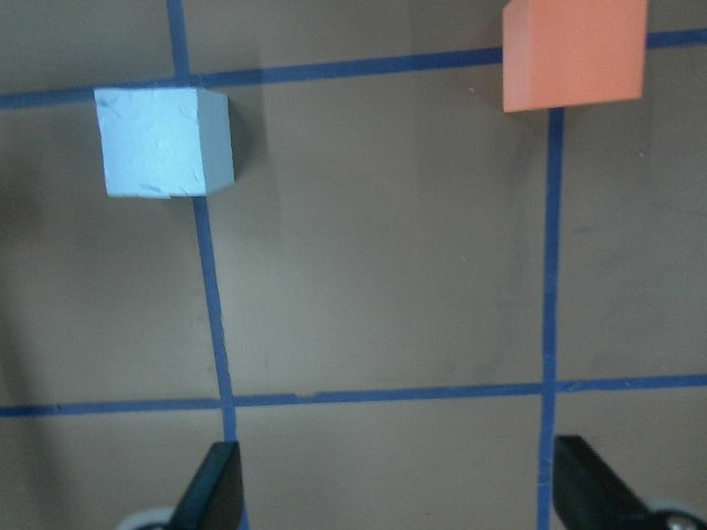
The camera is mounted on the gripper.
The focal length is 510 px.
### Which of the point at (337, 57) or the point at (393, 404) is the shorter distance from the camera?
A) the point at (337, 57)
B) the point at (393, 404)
A

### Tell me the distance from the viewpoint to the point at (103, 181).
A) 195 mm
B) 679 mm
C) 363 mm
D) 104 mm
C

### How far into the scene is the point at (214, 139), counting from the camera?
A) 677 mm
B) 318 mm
B

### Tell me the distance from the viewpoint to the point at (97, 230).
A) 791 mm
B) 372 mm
B

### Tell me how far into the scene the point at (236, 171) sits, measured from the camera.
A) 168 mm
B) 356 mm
B

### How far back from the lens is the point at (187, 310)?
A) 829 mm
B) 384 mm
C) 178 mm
B

